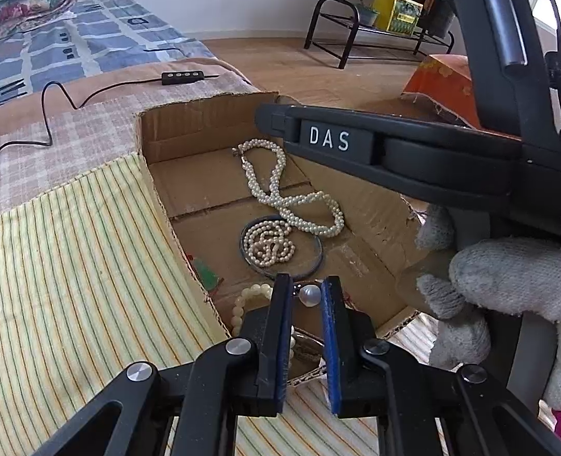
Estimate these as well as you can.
What is the distance between the camera and pixel x=559, y=198? I need it in centimetres.

5.7 cm.

Depth of pixel x=296, y=74 from the viewer? I need it in centimetres.

140.3 cm.

Quick sanity check: pixel x=533, y=208 more than 10 cm out from the camera? Reply YES or NO.

NO.

